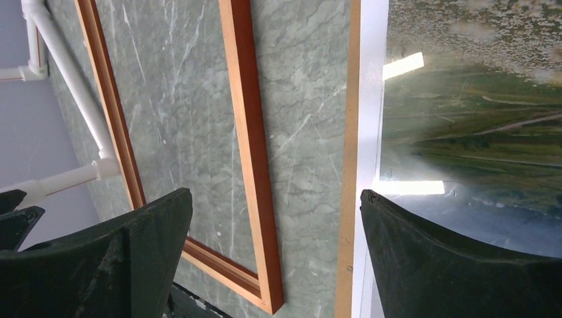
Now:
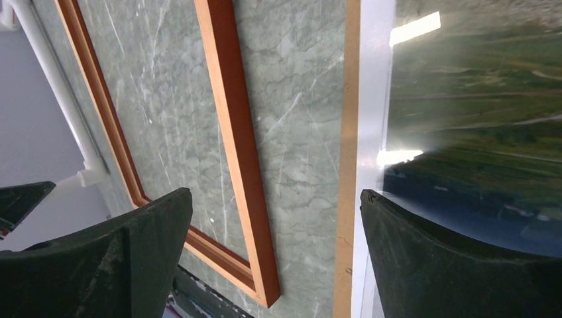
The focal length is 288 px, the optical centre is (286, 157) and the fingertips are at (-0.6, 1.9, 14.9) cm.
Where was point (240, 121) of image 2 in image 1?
[256, 138]
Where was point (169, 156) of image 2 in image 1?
[181, 174]
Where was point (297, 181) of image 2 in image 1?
[304, 190]
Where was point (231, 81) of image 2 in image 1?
[251, 104]
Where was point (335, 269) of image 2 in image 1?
[337, 270]
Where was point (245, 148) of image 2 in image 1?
[259, 161]
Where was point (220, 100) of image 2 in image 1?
[240, 119]
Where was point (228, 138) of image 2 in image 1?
[245, 152]
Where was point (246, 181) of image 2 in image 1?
[259, 190]
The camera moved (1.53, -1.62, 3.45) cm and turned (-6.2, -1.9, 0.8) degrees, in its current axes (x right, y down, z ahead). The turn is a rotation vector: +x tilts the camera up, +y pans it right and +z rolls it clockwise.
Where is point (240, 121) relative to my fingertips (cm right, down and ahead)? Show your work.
Same point in image 1: (256, 138)
Lens distortion: small
Corrected for the turn = (256, 138) rotated by (6.2, 1.9, -0.8) degrees = (265, 107)
Shift in x = 265 - 240 = 25 px
Pixels from centre = 265 - 286 = -21 px
Depth = (focal length * move right - pixels from centre * move ahead) / shift = (288 * 1.53 - (-21) * 3.45) / 25 = (440.64 - (-72.45)) / 25 = 513.09 / 25 = 20.5 cm
Right of the camera = (x - centre x) * depth / focal length = (240 - 286) * 20.5 / 288 = -3.3 cm
Down from the camera = (y - centre y) * depth / focal length = (121 - 157) * 20.5 / 288 = -2.6 cm
Offset = (right, down, depth) - fingertips = (-3.3, -2.6, 20.5) - (-0.6, 1.9, 14.9) = (-2.7, -4.5, 5.6) cm
Between the fingers? no
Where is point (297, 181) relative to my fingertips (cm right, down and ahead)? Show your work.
Same point in image 1: (304, 190)
Lens distortion: small
Corrected for the turn = (304, 190) rotated by (6.2, 1.9, -0.8) degrees = (314, 158)
Shift in y = 158 - 181 = -23 px
Pixels from centre = 158 - 157 = 1 px
Depth = (focal length * move down - pixels from centre * move ahead) / shift = (288 * (-1.62) - 1 * 3.45) / (-23) = (-466.56 - 3.45) / (-23) = -470.01 / (-23) = 20.4 cm
Right of the camera = (x - centre x) * depth / focal length = (297 - 286) * 20.4 / 288 = 0.8 cm
Down from the camera = (y - centre y) * depth / focal length = (181 - 157) * 20.4 / 288 = 1.7 cm
Offset = (right, down, depth) - fingertips = (0.8, 1.7, 20.4) - (-0.6, 1.9, 14.9) = (1.4, -0.2, 5.5) cm
Between the fingers? no
